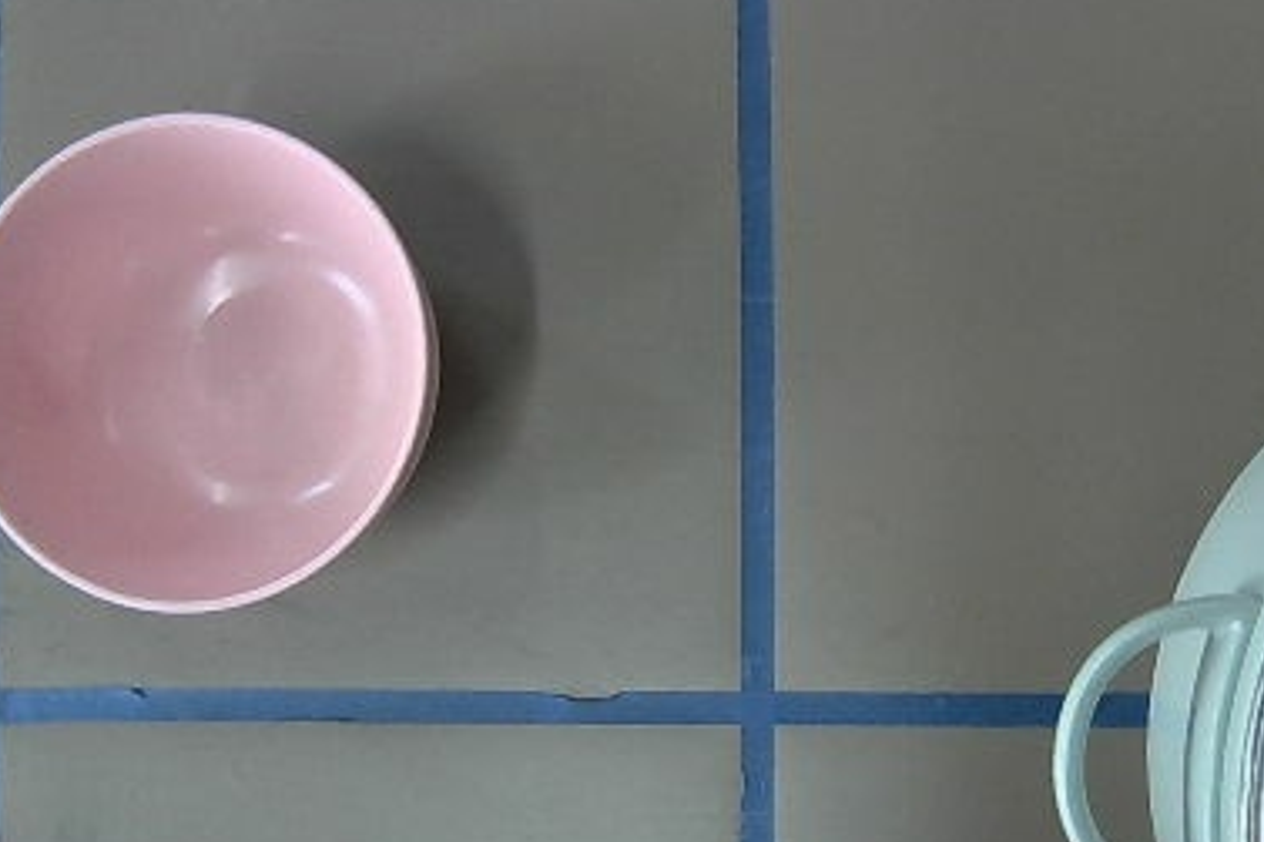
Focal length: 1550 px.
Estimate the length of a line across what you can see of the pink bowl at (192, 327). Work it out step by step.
Real span ≈ 13.3 cm
Opposite edges: (11, 538), (360, 189)
Apparent span = √((360 − 11)² + (538 − 189)²) = 494 px
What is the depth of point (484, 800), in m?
0.46
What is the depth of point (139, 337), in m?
0.46
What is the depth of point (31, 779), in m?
0.47
